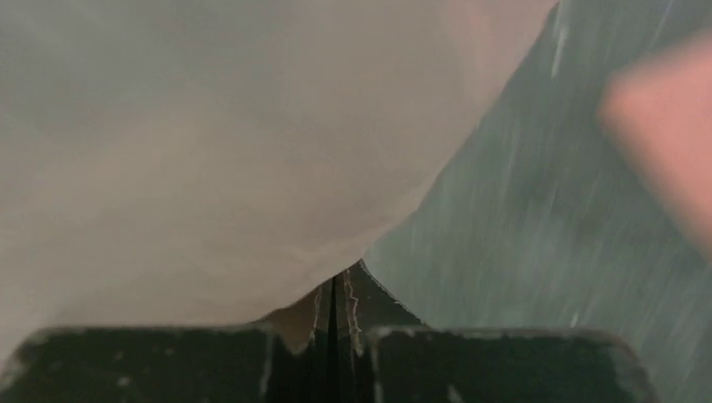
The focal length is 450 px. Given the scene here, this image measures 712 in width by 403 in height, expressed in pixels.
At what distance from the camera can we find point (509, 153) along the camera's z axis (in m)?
0.254

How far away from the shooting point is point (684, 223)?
229 mm

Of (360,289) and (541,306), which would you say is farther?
(541,306)

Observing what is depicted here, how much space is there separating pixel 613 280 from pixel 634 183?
5.3 centimetres

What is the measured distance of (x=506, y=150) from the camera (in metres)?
0.255

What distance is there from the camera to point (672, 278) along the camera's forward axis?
22.5 cm

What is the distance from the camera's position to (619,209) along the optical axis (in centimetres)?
23.7

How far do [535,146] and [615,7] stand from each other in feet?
0.318

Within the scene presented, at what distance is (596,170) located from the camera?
0.798 ft

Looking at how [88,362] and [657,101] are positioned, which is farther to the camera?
[657,101]

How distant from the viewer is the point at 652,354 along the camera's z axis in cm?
21.9

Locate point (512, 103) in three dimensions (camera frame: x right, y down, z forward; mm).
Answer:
(91, -57, 261)

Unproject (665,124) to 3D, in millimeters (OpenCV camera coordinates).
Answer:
(162, -41, 237)

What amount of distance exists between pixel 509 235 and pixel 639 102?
100 millimetres

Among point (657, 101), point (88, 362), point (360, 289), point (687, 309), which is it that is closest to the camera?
point (88, 362)

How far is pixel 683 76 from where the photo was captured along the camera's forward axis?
0.241 m

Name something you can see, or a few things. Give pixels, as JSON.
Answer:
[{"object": "film", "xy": [163, 134]}]

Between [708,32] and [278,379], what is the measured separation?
31.0 cm
